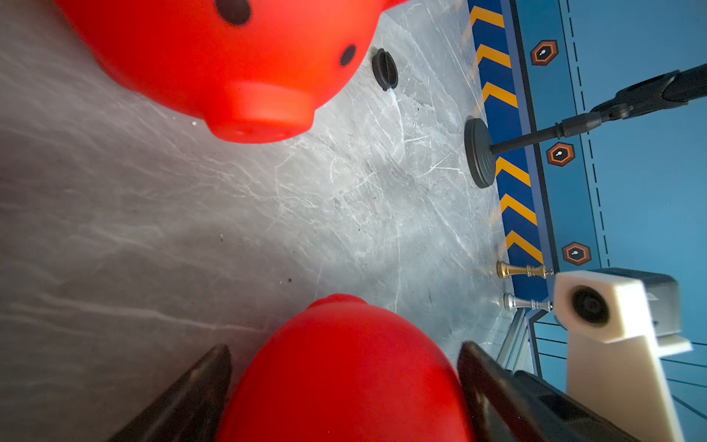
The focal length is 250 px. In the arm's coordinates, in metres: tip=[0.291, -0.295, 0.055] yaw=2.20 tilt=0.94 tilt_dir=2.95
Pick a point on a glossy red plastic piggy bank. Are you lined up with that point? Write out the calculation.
Glossy red plastic piggy bank: pixel (398, 390)
Going straight down, the gripper lands at: (346, 357)
Error right in the image ≈ -0.003 m
Error up in the image ≈ -0.001 m
Image right, in the arm's axes = (cos(yaw), sin(yaw)) = (cos(2.20), sin(2.20)) = (-0.589, 0.808)
Image up, in the arm's axes = (-sin(yaw), cos(yaw)) = (-0.808, -0.589)
Move = error right * image right + error up * image up = -0.003 * (-0.589, 0.808) + (-0.001) * (-0.808, -0.589) = (0.003, -0.002) m
Target = tip + move = (0.291, -0.295) + (0.003, -0.002) = (0.294, -0.297) m
Distance to move = sqrt(0.003^2 + (-0.002)^2) = 0.004 m
Lined up (within 0.02 m)? 0.004 < 0.02, so yes
